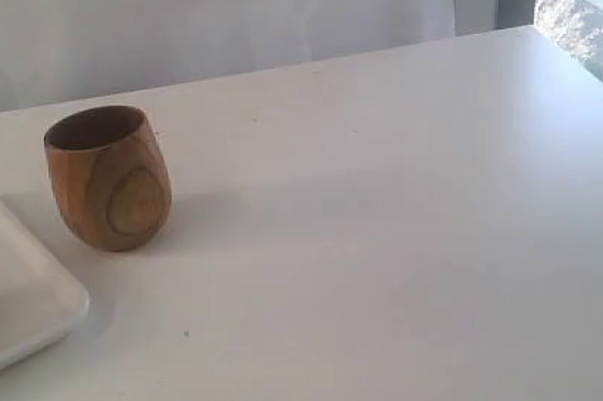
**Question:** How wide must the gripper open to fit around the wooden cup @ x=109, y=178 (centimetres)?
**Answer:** 7.9 centimetres

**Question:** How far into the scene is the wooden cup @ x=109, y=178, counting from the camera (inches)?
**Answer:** 18.5 inches

